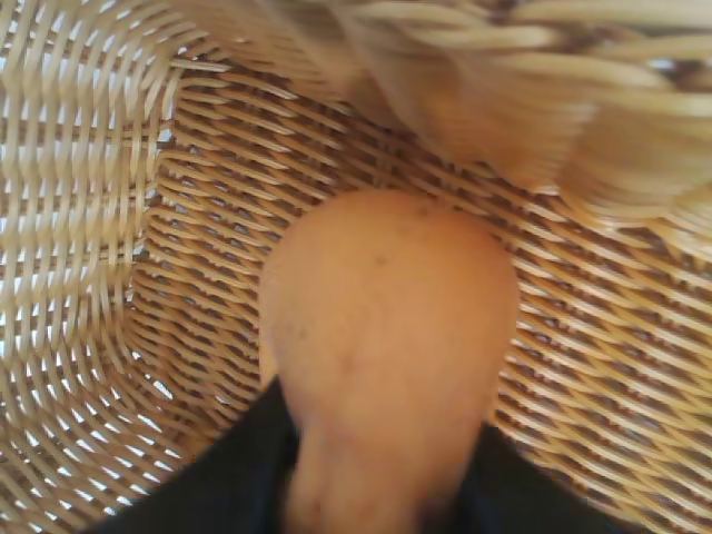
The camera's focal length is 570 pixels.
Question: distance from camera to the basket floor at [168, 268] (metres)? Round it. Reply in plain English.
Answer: Relative to the camera, the basket floor at [168, 268] sits at a depth of 0.20 metres.

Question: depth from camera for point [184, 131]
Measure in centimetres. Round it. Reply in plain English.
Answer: Point [184, 131] has a depth from the camera of 19 centimetres.

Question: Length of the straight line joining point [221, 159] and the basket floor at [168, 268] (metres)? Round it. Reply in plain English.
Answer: Measured in 3D, the distance from point [221, 159] to the basket floor at [168, 268] is 0.04 metres.

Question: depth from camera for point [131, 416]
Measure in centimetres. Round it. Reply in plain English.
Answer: From where the picture was taken, point [131, 416] is about 21 centimetres away.

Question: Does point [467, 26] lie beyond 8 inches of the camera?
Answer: No

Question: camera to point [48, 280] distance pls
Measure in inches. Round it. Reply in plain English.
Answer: Point [48, 280] has a depth from the camera of 7 inches.

